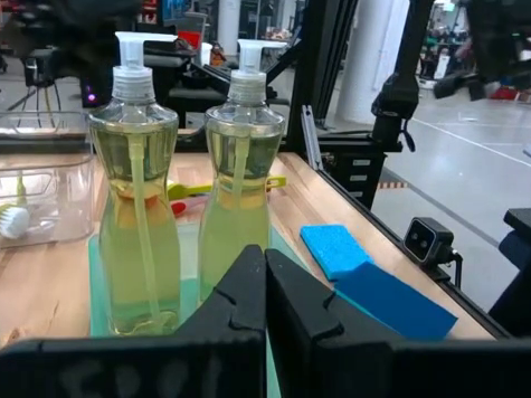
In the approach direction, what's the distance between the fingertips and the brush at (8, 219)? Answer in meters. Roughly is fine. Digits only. 0.29
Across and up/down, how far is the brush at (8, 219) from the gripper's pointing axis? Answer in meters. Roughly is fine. left: 0.27; down: 0.11
